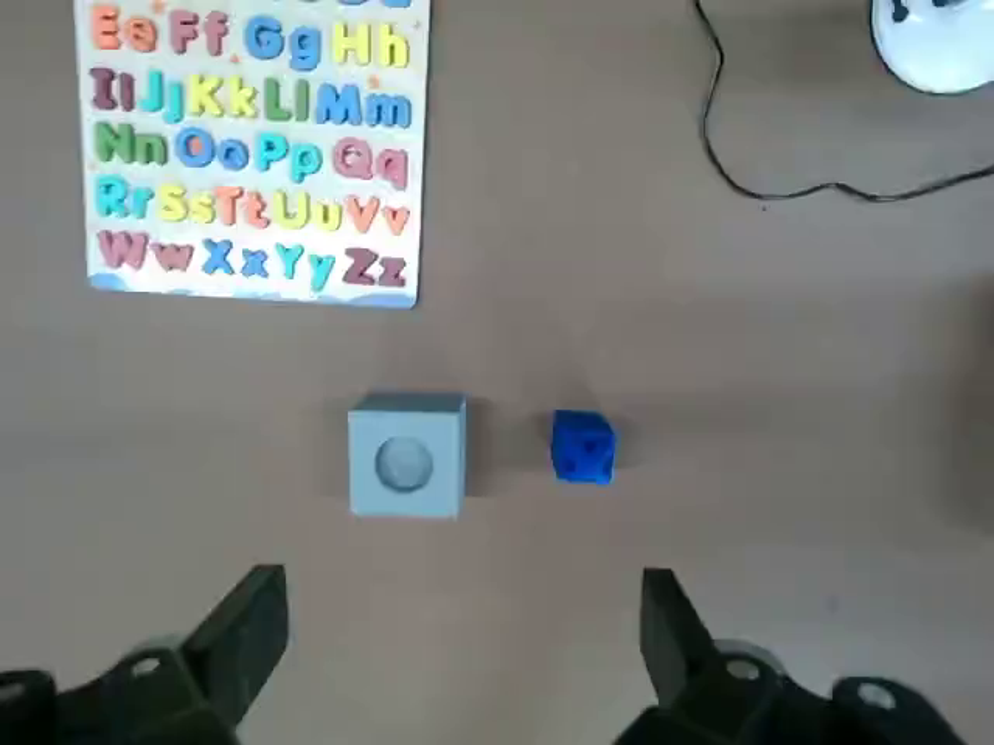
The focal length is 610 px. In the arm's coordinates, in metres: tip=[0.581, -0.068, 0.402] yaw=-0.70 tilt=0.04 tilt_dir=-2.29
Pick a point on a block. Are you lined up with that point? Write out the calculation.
Block: pixel (406, 435)
Spot straight below the gripper: (498, 364)
Error right in the image ~ -0.074 m
Error up in the image ~ -0.048 m
Image right, in the arm's axes = (cos(yaw), sin(yaw)) = (cos(-0.70), sin(-0.70)) = (0.765, -0.644)
Image up, in the arm's axes = (-sin(yaw), cos(yaw)) = (0.644, 0.765)
Move = error right * image right + error up * image up = -0.074 * (0.765, -0.644) + (-0.048) * (0.644, 0.765) = (-0.088, 0.011) m
New position = tip + move = (0.581, -0.068) + (-0.088, 0.011) = (0.493, -0.057) m
Distance to move = sqrt((-0.088)**2 + 0.011**2) = 0.089 m
Lined up (within 0.02 m)? 0.089 >= 0.02, so no
